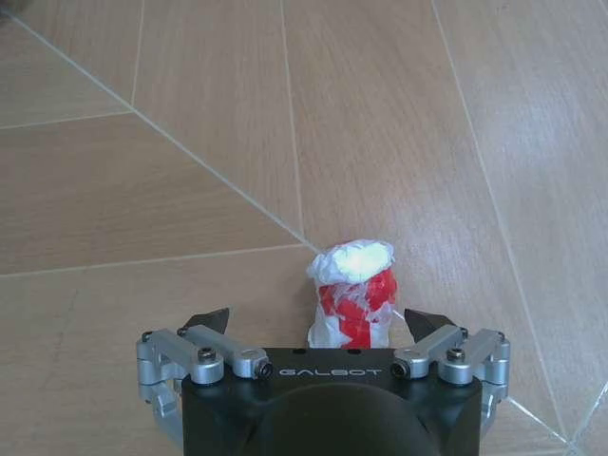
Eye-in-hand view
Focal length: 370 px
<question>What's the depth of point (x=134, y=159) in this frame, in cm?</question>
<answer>30.8 cm.</answer>
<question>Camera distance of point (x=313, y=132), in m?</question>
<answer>0.302 m.</answer>
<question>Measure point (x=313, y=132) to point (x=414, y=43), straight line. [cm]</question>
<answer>12.7 cm.</answer>
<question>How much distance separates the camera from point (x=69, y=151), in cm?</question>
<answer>31.9 cm.</answer>
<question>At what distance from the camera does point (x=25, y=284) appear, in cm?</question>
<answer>27.6 cm.</answer>
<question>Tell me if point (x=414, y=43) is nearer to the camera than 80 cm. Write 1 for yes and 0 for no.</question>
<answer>1</answer>
